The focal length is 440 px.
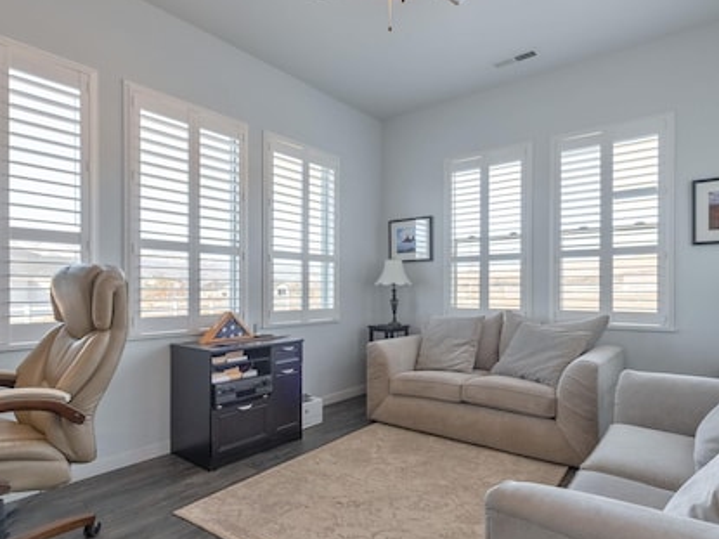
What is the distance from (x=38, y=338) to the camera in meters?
2.59

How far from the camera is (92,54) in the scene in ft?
9.53

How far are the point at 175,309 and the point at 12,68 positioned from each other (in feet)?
5.30

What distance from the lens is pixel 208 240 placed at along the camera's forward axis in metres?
3.40

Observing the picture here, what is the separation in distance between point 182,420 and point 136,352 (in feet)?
1.80

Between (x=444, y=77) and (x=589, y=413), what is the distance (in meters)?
3.06

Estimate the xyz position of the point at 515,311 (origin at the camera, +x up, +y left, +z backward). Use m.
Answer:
(-0.38, -1.42, -3.86)

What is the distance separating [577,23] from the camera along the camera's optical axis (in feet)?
10.3

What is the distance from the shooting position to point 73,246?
9.05 ft

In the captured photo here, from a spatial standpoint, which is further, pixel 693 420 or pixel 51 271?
pixel 51 271

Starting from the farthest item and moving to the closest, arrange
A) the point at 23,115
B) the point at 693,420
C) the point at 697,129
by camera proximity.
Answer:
1. the point at 697,129
2. the point at 23,115
3. the point at 693,420

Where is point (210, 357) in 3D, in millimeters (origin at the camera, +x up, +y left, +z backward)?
(-579, 948, -2875)

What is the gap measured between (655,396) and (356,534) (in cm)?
159

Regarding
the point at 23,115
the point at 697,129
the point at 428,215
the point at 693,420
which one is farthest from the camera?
the point at 428,215

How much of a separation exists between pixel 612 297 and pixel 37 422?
3771mm

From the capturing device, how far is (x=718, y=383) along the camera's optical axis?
1.93 metres

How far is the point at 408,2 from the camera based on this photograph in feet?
9.85

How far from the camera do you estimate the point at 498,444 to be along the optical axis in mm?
2908

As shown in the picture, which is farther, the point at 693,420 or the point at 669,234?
the point at 669,234

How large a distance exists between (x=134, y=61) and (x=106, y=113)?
43 centimetres

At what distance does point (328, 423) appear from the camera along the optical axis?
3.66 metres

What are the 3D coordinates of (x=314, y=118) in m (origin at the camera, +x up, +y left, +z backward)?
(1.42, 0.41, -4.31)

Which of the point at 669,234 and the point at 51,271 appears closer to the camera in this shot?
the point at 51,271
